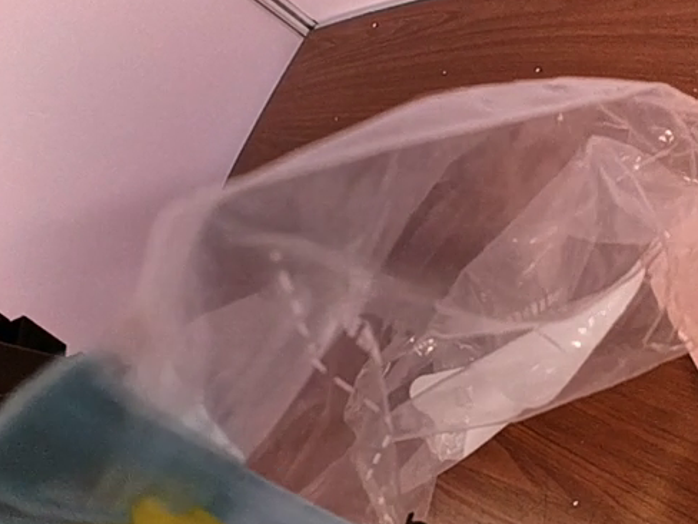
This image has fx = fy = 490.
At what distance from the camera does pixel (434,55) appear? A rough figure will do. about 479 millimeters
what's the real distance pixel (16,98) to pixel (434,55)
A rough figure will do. about 585 millimeters
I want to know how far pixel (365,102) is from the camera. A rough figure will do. about 535 millimeters
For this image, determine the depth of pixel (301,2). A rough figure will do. about 745 millimeters
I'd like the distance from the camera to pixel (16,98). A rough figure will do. about 572 millimeters
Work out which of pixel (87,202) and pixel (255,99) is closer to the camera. pixel (87,202)
